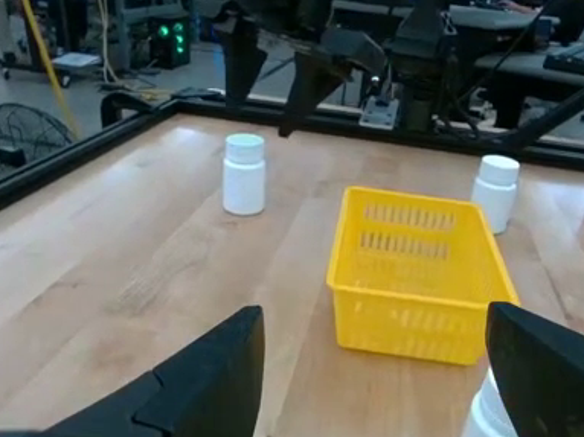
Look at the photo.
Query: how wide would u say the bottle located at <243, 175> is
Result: Close to 3.9 cm.
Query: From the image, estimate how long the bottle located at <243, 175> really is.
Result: Roughly 7.9 cm.
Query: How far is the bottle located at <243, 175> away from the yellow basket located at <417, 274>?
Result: It's about 18.9 cm.
